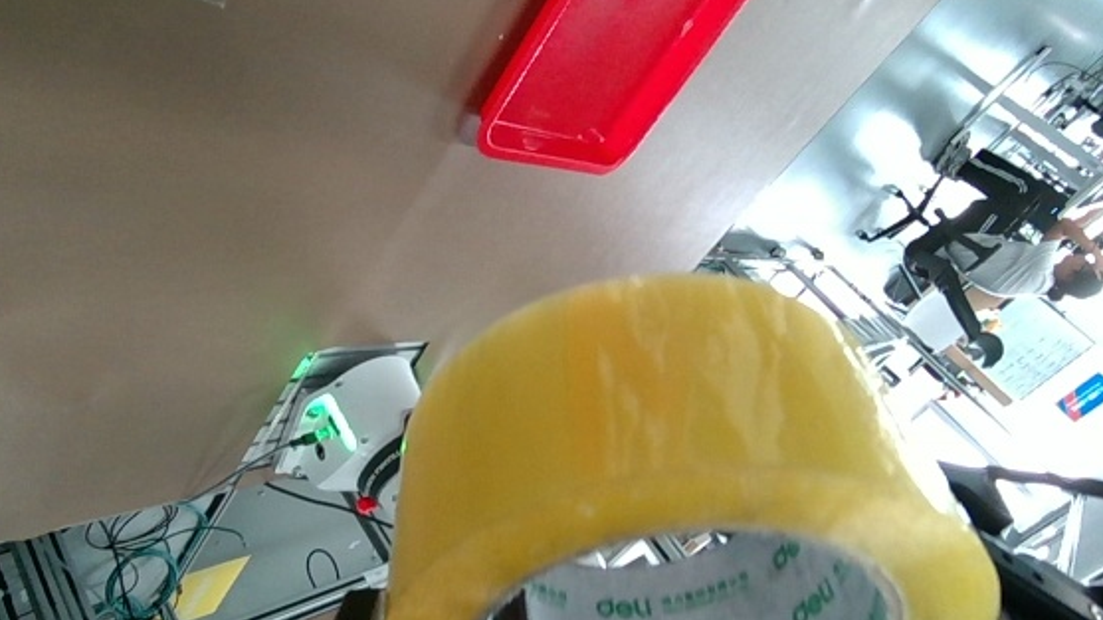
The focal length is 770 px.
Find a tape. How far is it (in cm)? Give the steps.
Pixel: (634, 409)
Edges: (396, 540), (938, 468)
Size in the image = sqrt((938 - 396)^2 + (540 - 468)^2) = 547 px
Real size ≈ 9.0 cm
Distance from the camera = focal length * real size / size in the image = 770 * 9.0 / 547 = 12.7 cm
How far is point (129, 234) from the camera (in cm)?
61.1
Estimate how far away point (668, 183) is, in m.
1.124
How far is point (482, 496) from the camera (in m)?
0.119
